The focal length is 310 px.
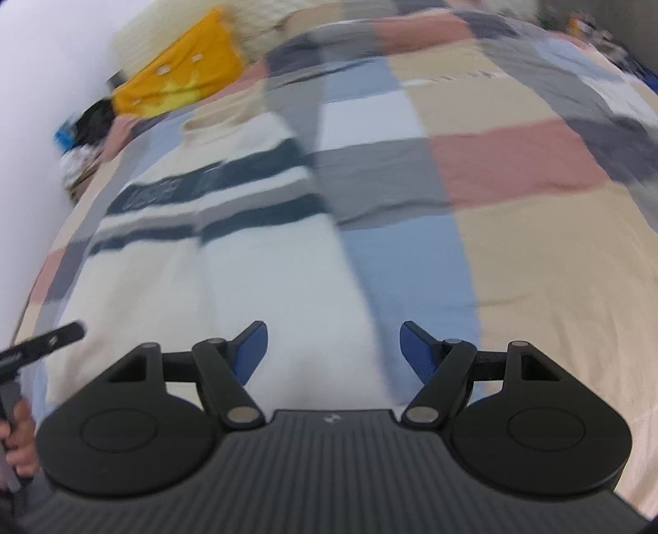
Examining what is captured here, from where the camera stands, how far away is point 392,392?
208 mm

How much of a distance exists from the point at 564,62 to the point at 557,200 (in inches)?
20.24

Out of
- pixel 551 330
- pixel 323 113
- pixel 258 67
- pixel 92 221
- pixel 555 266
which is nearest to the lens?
pixel 551 330

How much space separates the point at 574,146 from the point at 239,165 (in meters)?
0.505

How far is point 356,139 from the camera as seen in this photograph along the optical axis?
1.465ft

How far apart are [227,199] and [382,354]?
300 mm

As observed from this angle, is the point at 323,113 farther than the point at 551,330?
Yes

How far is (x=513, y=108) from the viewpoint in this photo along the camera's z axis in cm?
40.2

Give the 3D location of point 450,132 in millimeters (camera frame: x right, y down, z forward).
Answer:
(171, -179, 406)

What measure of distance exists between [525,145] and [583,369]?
1.003 feet

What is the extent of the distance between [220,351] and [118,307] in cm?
38.4

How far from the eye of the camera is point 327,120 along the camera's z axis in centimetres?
50.7

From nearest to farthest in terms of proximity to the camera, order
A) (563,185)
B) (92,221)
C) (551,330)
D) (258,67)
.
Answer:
1. (551,330)
2. (563,185)
3. (92,221)
4. (258,67)

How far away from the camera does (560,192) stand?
275 millimetres

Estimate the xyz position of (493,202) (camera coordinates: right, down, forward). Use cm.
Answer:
(17.1, -5.4, 29.8)

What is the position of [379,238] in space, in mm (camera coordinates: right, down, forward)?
(45, -15, 311)

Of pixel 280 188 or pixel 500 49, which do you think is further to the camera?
pixel 500 49

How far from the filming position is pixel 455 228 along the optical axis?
293 millimetres

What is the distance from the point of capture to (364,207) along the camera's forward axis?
0.345 meters

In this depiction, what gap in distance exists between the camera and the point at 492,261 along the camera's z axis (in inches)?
10.06

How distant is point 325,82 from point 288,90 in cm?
9.6

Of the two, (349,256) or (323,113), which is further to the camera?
(323,113)

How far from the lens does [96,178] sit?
0.837 meters
